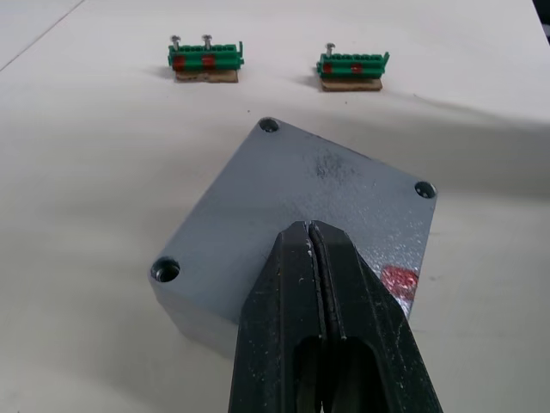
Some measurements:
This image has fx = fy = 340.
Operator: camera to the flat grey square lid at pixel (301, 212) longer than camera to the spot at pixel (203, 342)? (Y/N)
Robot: N
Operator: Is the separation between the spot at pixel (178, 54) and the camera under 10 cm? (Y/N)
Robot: N
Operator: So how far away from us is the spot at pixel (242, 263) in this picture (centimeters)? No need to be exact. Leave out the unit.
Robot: 10
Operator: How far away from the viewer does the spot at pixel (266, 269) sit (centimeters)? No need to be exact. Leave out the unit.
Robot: 8
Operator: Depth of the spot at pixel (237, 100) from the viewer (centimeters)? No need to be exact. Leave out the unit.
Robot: 22
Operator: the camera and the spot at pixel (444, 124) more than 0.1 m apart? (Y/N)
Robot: Y
